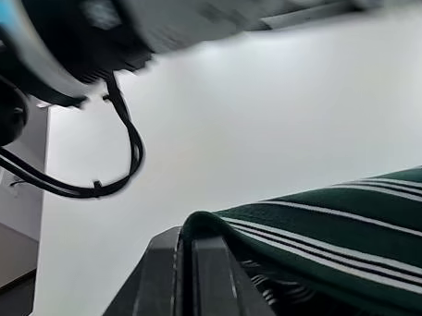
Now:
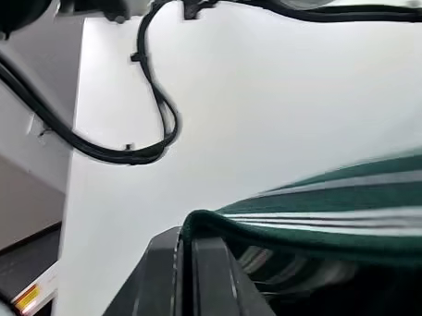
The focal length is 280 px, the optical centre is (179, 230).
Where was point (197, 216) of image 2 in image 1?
on the gripper
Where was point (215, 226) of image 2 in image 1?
on the gripper
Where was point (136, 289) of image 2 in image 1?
on the gripper
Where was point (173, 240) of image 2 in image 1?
on the gripper
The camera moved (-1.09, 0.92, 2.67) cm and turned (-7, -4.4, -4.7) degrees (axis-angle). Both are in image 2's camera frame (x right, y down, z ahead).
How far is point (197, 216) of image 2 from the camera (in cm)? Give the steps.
Match in image 1: it moves with the camera, so can't triangulate
Depth by eye ≈ 8.8 cm
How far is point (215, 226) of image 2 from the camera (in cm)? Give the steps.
Match in image 1: it moves with the camera, so can't triangulate
Depth by eye ≈ 8.6 cm
